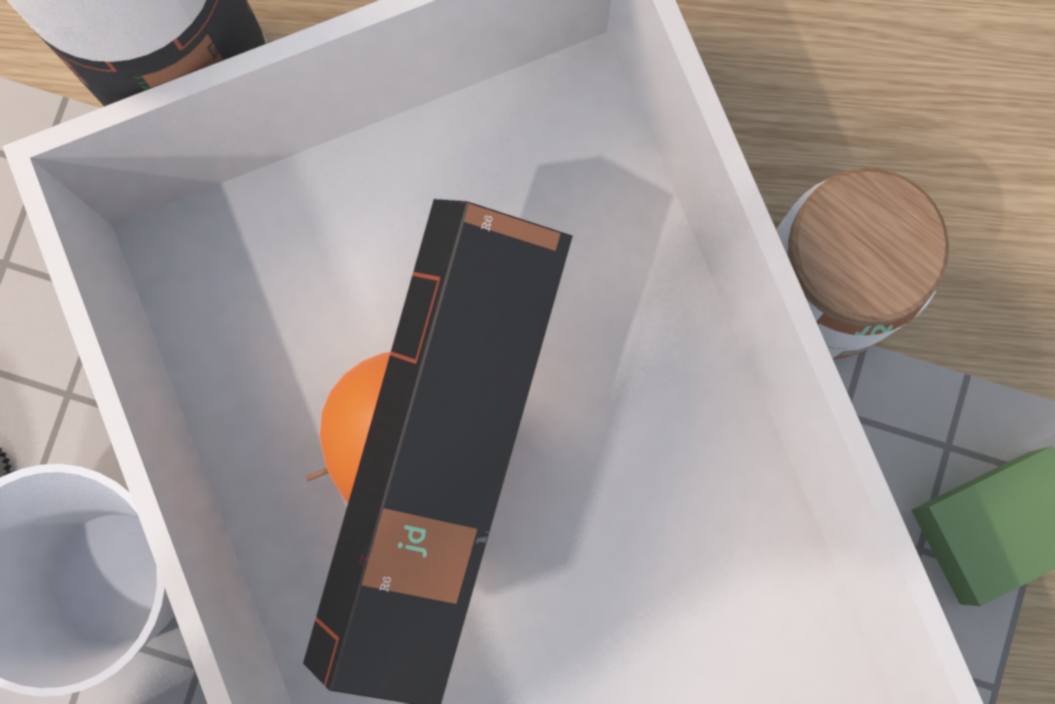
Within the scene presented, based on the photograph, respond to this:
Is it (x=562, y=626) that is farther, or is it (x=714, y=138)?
(x=562, y=626)

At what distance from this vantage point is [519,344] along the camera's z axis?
1.917 ft

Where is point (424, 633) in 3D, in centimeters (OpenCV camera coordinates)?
(-3.9, 10.7, 58.1)

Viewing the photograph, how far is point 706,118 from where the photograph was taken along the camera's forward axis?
23.04 inches

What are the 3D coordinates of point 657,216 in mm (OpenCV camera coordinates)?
(59, -62, 700)

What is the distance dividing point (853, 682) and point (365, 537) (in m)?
0.24

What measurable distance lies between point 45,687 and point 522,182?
0.978ft

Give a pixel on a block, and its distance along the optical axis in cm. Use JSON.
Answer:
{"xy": [995, 528], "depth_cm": 65.1}

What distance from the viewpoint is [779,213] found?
703mm

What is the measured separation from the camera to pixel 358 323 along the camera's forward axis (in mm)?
693

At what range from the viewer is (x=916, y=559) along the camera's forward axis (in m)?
0.56

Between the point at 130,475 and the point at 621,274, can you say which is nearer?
the point at 130,475

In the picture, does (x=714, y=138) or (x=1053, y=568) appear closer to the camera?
(x=714, y=138)

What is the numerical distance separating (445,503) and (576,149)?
203 mm

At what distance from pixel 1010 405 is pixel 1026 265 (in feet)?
0.21

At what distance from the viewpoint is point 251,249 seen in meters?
0.70

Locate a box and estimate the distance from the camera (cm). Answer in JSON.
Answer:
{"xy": [436, 453], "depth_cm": 57.5}

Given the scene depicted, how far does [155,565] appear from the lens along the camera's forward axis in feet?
2.22

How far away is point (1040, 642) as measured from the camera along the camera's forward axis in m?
0.68
